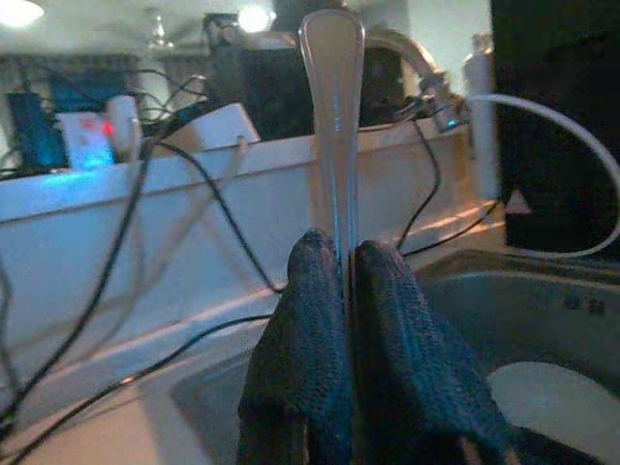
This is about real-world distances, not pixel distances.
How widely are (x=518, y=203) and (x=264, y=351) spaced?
65.8cm

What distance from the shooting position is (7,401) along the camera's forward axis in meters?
0.383

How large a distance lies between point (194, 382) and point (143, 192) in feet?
0.709

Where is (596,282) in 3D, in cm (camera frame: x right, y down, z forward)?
(36.1, 6.0, 50.1)

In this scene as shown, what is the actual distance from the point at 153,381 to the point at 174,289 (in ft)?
0.360

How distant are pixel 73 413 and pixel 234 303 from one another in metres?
0.212

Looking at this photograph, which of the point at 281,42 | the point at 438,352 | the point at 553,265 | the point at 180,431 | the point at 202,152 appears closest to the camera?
the point at 438,352

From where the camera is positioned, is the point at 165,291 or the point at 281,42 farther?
the point at 281,42

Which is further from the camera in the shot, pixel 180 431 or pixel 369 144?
pixel 369 144

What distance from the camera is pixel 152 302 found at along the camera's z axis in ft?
1.569

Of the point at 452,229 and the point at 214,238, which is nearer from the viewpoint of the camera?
the point at 214,238

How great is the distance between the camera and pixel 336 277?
79 mm

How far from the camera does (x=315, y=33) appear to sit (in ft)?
0.369

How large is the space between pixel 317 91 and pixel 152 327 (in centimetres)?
45.1

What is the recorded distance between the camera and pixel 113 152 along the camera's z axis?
1.436 ft

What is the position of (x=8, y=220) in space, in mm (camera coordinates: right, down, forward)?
(-291, -14, 371)

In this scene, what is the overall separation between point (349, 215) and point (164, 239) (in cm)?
42.0

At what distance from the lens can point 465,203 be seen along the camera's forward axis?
0.801 meters

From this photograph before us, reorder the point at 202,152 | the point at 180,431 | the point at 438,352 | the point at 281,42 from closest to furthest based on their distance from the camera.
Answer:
the point at 438,352 → the point at 180,431 → the point at 202,152 → the point at 281,42

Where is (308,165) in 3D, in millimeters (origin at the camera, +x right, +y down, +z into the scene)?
(-8, -103, 578)

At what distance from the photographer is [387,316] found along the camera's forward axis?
0.225 feet

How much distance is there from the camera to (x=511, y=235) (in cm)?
64.9

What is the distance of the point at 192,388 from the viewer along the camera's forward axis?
16.31 inches
